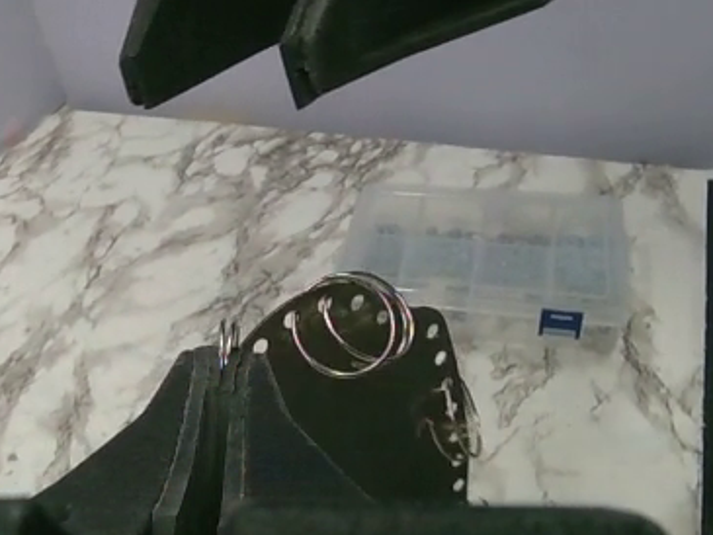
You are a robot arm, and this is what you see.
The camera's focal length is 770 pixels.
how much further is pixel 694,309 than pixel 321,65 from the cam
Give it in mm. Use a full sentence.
The distance from the camera to pixel 694,309 exceeds that to pixel 321,65 by 424 millimeters.
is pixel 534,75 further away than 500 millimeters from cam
Yes
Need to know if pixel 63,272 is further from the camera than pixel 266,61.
No
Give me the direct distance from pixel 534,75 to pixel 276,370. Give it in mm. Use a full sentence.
The vector from pixel 534,75 to pixel 276,370 has a length of 643 millimeters.
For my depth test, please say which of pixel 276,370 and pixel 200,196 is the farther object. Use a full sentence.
Of the two, pixel 276,370 and pixel 200,196, the farther is pixel 200,196.
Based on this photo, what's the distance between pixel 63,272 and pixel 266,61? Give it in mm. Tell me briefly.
Straight-line distance, pixel 63,272 to pixel 266,61: 319 millimeters.
